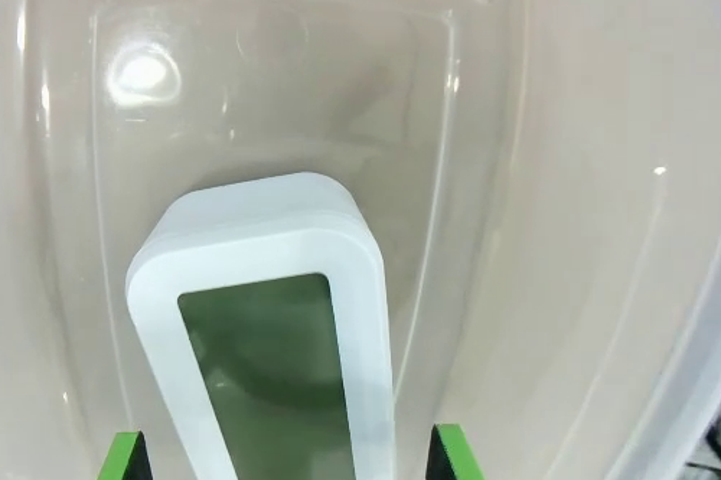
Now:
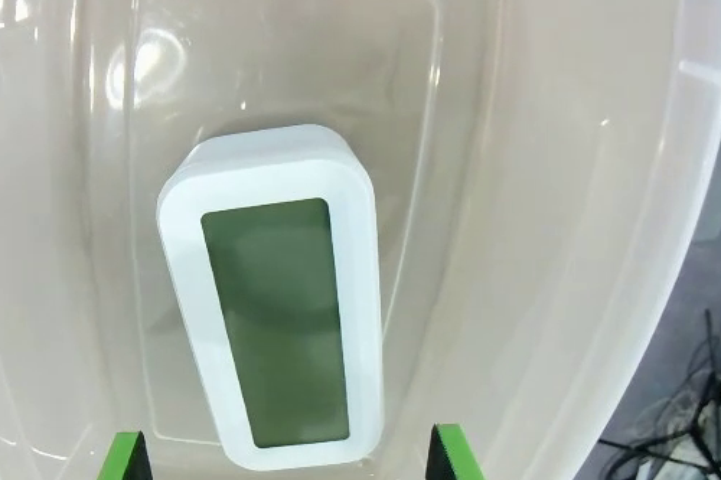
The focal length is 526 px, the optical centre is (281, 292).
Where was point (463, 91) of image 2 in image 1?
[484, 122]
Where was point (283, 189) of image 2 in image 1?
[273, 260]
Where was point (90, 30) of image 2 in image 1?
[46, 67]
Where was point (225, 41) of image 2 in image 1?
[202, 72]
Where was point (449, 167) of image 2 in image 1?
[468, 210]
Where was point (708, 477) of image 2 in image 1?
out of view
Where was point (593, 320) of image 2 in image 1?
[640, 403]
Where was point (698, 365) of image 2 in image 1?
hidden
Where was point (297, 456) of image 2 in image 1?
out of view
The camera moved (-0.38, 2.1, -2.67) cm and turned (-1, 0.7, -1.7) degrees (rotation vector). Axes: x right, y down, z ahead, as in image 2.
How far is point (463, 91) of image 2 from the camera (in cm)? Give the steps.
In image 1: (484, 122)
Lens distortion: too large to triangulate
Depth ≈ 18.5 cm
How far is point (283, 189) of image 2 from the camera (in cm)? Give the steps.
In image 1: (273, 260)
Lens distortion: small
Without the rotation = (273, 260) rotated by (1, -0.7, 1.7) degrees = (268, 250)
Parallax in y = 250 − 189 = 61 px
Pixels from centre = 250 − 292 = -42 px
Depth = (focal length × move down − pixels from centre × move ahead) ÷ parallax = (526 × 2.1 − (-42) × (-2.67)) ÷ 61 = (1104.6 − 112.14) ÷ 61 = 992.46 ÷ 61 = 16.3 cm
